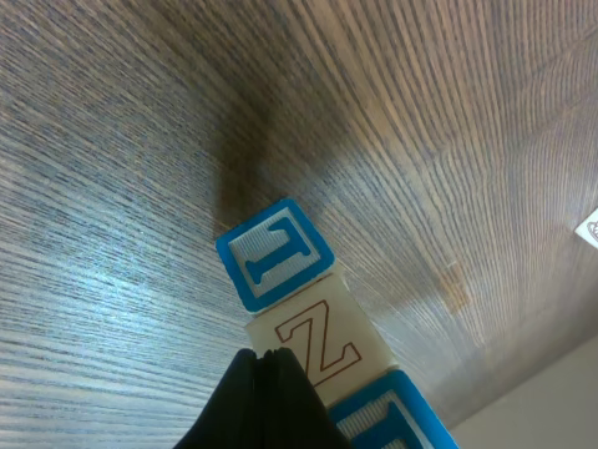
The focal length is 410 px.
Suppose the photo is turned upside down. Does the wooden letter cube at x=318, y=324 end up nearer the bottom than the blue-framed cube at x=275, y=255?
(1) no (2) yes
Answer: (1)
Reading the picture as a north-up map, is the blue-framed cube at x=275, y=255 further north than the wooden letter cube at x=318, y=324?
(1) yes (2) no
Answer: (1)
